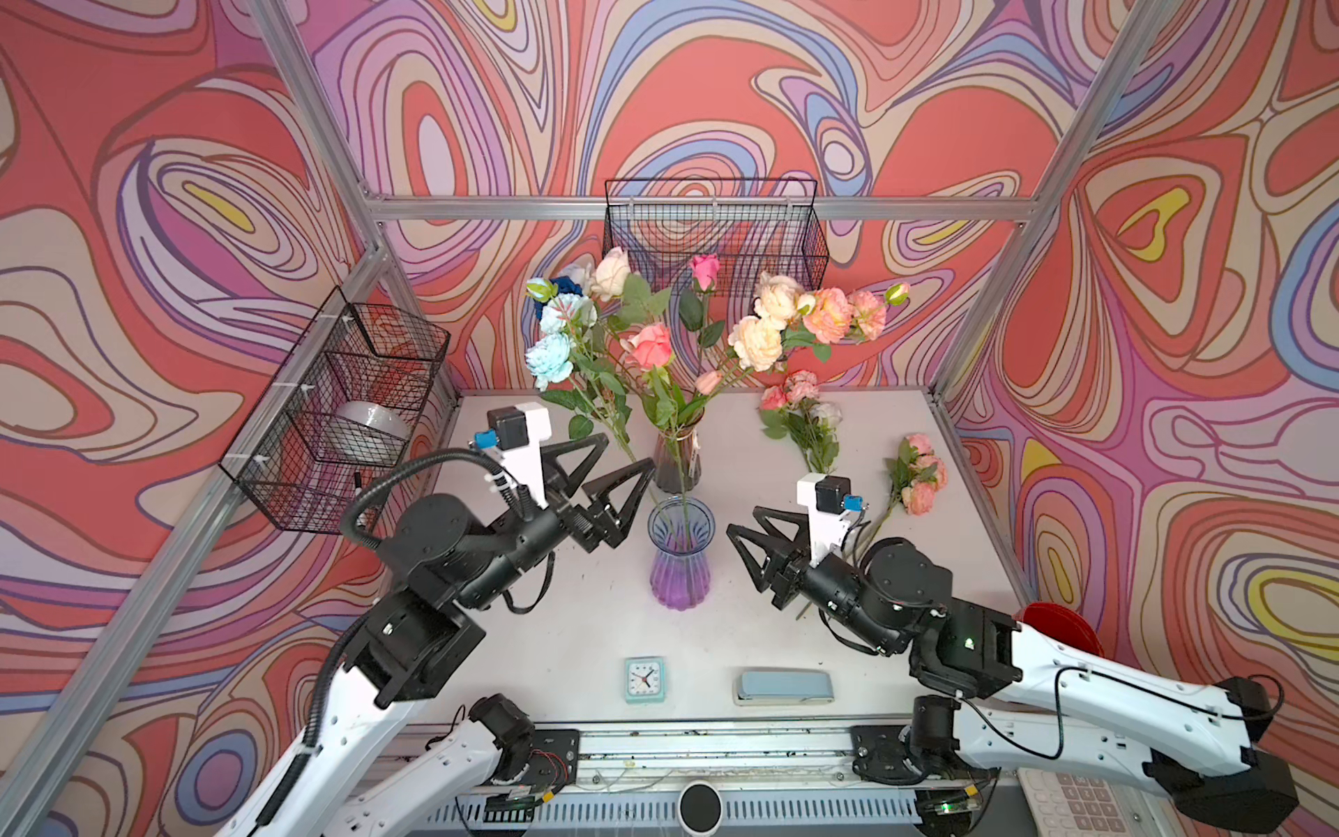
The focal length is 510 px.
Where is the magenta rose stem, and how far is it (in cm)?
(706, 268), 78.4 cm
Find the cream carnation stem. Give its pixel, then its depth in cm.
(755, 340), 71.6 cm
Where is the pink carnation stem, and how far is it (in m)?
(833, 315), 0.706 m
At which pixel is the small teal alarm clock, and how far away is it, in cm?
(644, 676), 80.1 cm
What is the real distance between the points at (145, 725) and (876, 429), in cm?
122.6
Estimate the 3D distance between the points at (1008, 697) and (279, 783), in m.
0.609
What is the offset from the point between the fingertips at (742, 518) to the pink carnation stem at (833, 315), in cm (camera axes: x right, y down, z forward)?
13.8, -26.6, 9.2
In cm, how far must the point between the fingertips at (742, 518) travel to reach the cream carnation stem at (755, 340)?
25.8
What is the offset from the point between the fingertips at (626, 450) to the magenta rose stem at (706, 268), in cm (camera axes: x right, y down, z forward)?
9.8, -27.4, 25.3
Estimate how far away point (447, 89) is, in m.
0.801
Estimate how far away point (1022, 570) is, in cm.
99.4
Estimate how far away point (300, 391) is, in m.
0.711
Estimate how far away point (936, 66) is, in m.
0.796
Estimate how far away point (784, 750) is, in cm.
76.1
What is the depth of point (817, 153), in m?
0.895
